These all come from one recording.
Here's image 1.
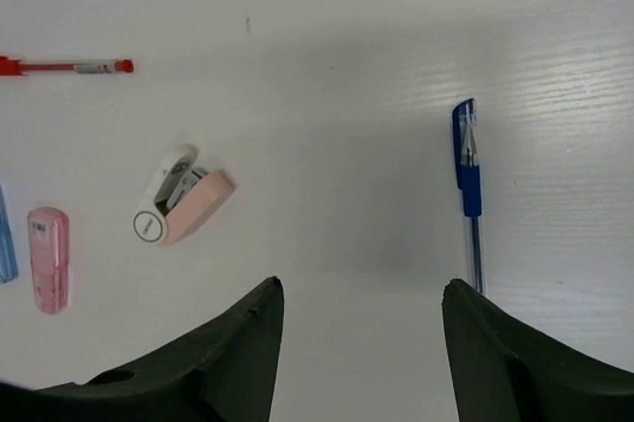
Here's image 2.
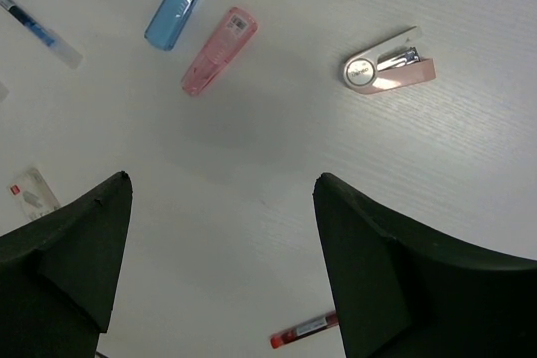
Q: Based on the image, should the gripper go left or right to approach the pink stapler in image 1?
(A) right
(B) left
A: (B)
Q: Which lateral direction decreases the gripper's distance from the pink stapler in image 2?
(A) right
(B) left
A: (A)
